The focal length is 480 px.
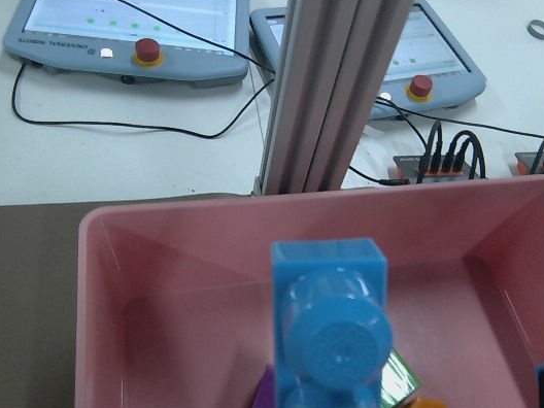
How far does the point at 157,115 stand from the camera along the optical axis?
1.991 ft

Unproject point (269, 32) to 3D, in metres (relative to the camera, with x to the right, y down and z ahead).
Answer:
(-0.003, -0.241, 0.677)

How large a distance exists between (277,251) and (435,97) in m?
0.580

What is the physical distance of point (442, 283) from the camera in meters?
0.394

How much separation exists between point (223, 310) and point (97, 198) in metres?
0.244

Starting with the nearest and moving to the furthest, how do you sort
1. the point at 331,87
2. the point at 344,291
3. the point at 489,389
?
1. the point at 344,291
2. the point at 331,87
3. the point at 489,389

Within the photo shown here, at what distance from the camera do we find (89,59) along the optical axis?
599 mm

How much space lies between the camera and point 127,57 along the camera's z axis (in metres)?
0.610

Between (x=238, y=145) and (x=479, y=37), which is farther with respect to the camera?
(x=479, y=37)

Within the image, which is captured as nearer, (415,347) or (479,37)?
(415,347)

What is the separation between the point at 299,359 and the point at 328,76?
203 mm

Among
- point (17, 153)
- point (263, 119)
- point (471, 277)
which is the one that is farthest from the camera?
point (263, 119)

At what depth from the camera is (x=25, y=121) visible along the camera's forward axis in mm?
574

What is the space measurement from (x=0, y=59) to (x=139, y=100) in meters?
0.185

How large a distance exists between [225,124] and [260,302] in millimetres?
311

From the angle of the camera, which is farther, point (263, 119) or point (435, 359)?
point (263, 119)

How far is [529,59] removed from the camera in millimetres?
795

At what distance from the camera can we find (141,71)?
602 millimetres

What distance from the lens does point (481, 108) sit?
70.4 centimetres

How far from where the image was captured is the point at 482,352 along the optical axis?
14.26 inches

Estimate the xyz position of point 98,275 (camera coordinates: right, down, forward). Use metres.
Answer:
(-0.099, 0.041, 0.280)

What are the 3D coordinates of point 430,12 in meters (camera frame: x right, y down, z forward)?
(0.253, -0.306, 0.761)

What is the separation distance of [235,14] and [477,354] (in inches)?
21.72
